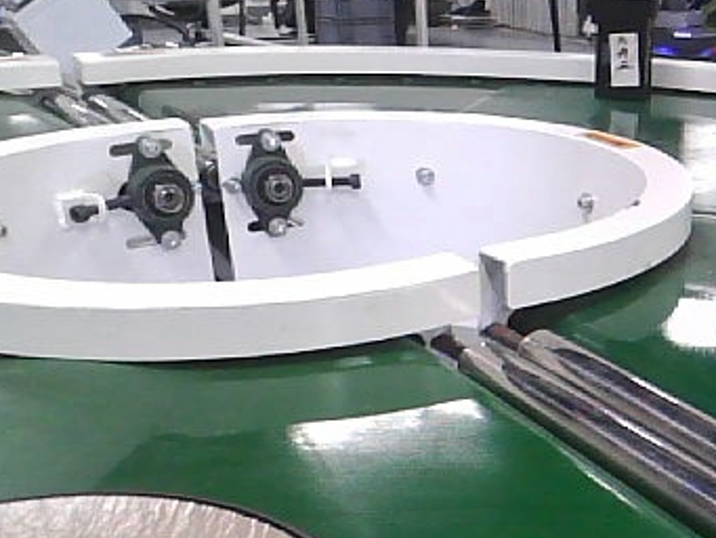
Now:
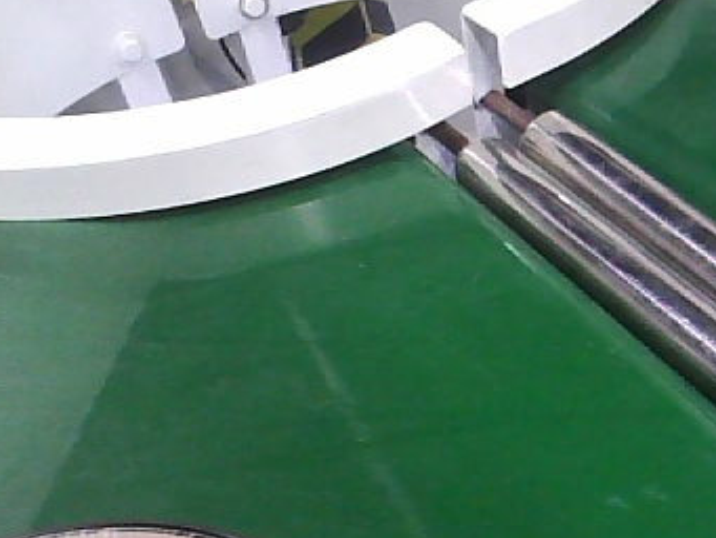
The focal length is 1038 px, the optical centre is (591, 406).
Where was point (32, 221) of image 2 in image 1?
[81, 362]
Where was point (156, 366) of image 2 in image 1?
[170, 455]
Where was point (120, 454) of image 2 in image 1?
hidden
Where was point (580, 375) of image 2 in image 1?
[554, 483]
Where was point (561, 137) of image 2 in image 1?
[552, 351]
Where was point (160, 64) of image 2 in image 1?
hidden
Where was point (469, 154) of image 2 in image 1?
[469, 352]
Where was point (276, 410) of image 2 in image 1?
[273, 489]
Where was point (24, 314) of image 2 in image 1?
[58, 416]
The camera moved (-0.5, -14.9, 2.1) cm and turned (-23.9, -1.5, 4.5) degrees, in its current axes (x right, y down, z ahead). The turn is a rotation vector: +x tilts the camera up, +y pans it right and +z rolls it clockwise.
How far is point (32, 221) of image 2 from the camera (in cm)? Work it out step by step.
Match in image 1: (81, 362)
Lens distortion: small
With the camera's turn undone = (81, 362) rotated by (23.9, 1.5, -4.5) degrees = (43, -57)
Shift in y = -57 - 221 = -278 px
Pixels from centre = -57 - 406 = -463 px
Depth = (focal length × move down - pixels from centre × move ahead) / shift = (1038 × (-14.9) - (-463) × 2.1) / (-278) = (-15466.2 - (-972.3)) / (-278) = -14493.9 / (-278) = 52.1 cm
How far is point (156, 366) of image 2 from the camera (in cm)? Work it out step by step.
Match in image 1: (170, 455)
Lens distortion: small
With the camera's turn undone = (170, 455) rotated by (23.9, 1.5, -4.5) degrees = (164, 41)
Shift in y = 41 - 366 = -325 px
Pixels from centre = 41 - 406 = -365 px
Depth = (focal length × move down - pixels from centre × move ahead) / shift = (1038 × (-14.9) - (-365) × 2.1) / (-325) = (-15466.2 - (-766.5)) / (-325) = -14699.7 / (-325) = 45.2 cm
